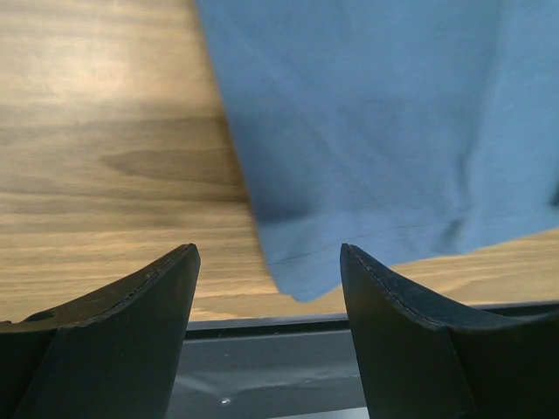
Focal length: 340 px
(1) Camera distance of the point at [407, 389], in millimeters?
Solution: 72
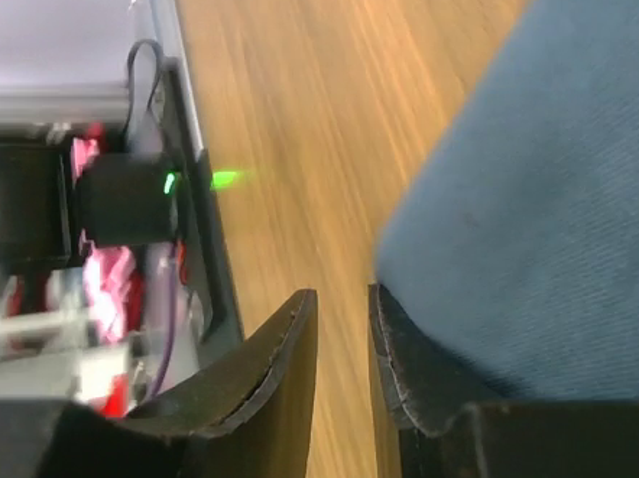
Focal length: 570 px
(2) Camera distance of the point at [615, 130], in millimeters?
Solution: 75
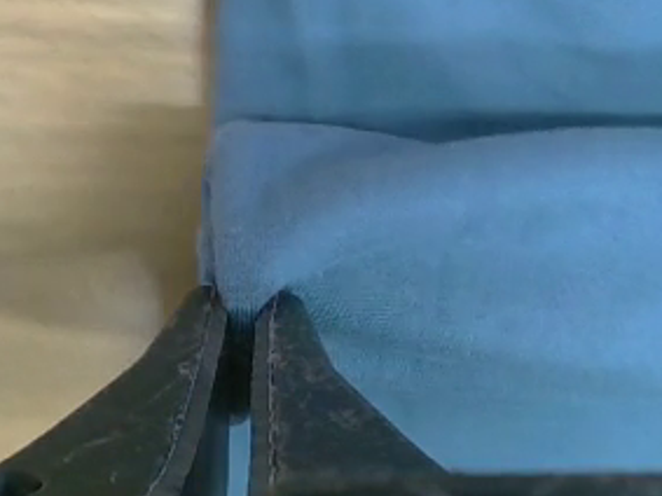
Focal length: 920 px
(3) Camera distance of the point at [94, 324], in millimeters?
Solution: 185
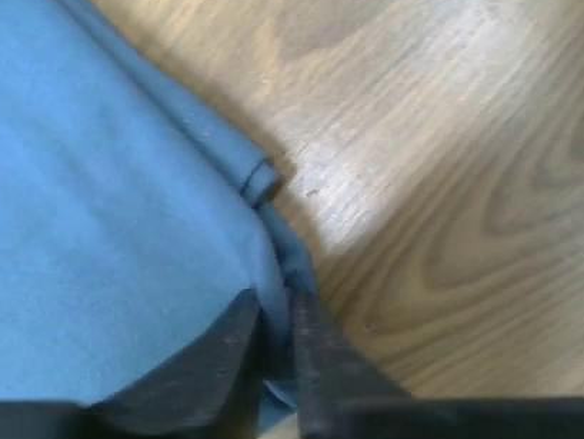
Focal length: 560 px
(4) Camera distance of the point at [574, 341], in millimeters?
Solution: 135
